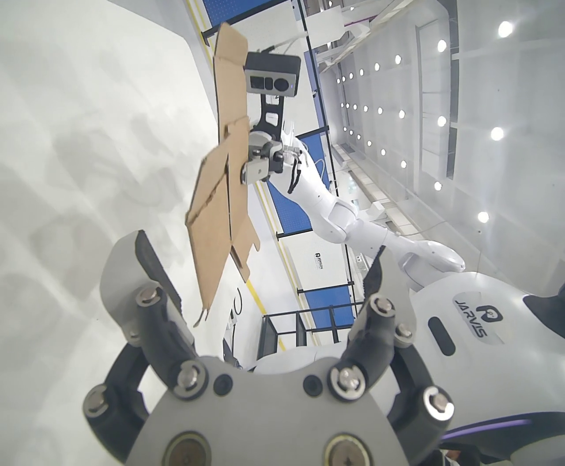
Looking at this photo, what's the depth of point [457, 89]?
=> ~3.21 m
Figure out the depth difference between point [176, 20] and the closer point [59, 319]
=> ~1.61 m
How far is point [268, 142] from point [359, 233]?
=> ~0.39 m
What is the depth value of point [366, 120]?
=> ~5.95 m
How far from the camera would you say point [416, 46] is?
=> ~3.65 m
